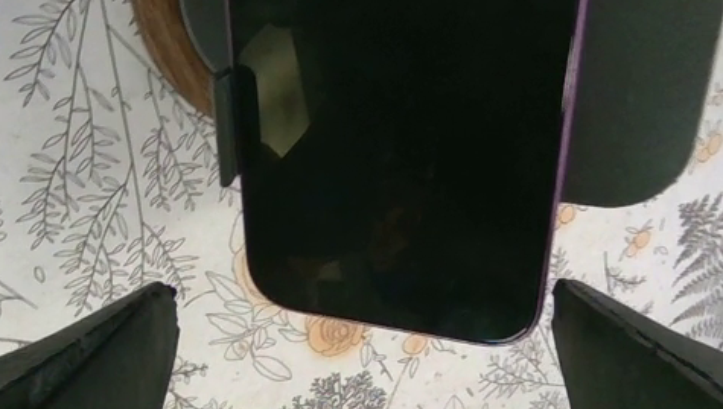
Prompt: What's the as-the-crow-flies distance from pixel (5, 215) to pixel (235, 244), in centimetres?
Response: 7.2

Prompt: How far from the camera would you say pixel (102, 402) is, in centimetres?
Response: 10.7

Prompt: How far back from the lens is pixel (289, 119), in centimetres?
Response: 14.1

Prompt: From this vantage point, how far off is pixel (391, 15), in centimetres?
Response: 12.6

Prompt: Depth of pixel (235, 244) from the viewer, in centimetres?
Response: 23.0

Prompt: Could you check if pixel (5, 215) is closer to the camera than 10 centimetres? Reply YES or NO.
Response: NO

